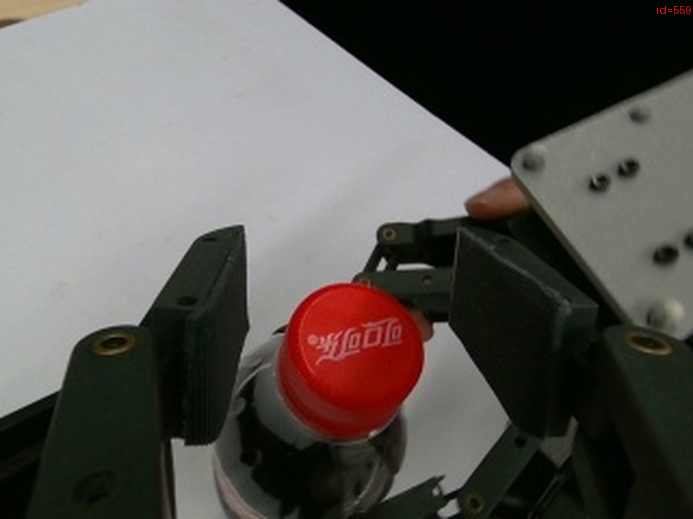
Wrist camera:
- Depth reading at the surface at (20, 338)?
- ~25 cm
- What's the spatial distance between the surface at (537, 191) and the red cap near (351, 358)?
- ~7 cm
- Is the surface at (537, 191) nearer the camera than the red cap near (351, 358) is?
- No
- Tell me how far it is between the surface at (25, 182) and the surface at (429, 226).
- ~27 cm
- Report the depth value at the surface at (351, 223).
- ~38 cm
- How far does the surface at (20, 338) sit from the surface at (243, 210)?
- ~17 cm
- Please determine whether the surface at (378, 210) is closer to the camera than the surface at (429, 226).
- No
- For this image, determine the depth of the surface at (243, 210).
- ~35 cm
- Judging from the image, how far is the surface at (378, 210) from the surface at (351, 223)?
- ~3 cm
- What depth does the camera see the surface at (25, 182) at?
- ~30 cm
